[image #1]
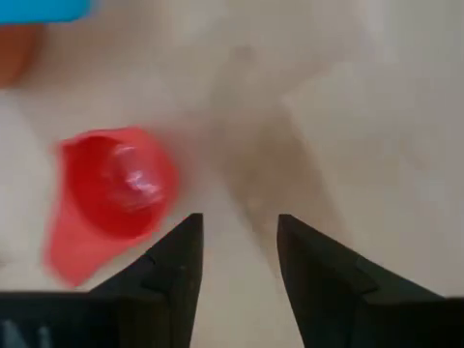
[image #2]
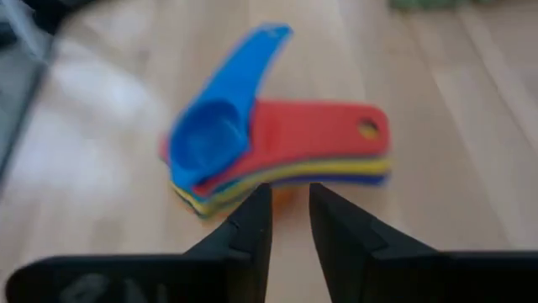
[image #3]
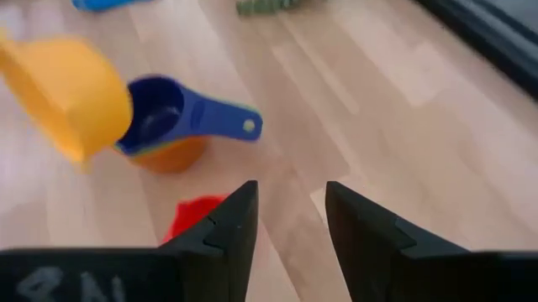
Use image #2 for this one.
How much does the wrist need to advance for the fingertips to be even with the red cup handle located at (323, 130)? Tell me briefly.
Looks like 48mm.

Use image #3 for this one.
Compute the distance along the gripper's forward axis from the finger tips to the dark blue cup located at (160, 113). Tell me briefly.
164mm.

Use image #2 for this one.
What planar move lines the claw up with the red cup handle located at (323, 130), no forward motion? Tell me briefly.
Shift it 20mm to the right and 14mm up.

